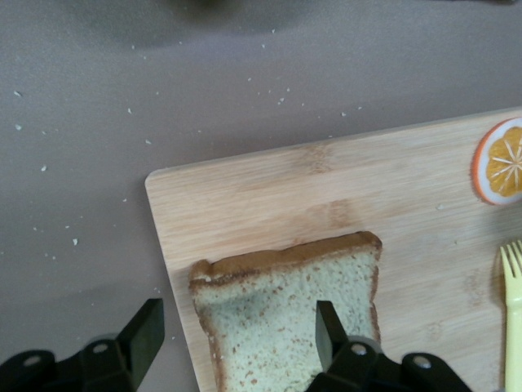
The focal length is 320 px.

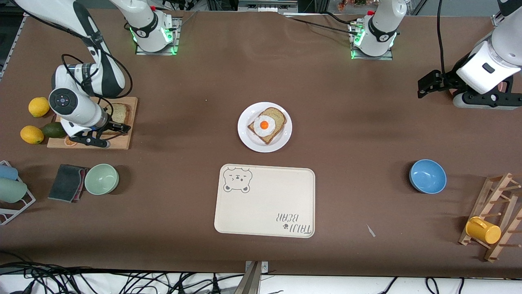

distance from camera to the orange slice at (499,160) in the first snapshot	20.6 cm
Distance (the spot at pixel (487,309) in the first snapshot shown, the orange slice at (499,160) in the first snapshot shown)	11.9 cm
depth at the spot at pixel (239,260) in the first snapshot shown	18.9 cm
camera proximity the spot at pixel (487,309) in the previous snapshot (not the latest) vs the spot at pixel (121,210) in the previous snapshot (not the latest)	The spot at pixel (121,210) in the previous snapshot (not the latest)
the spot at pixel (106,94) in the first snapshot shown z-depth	16.9 cm
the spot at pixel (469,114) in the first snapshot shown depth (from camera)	21.1 cm
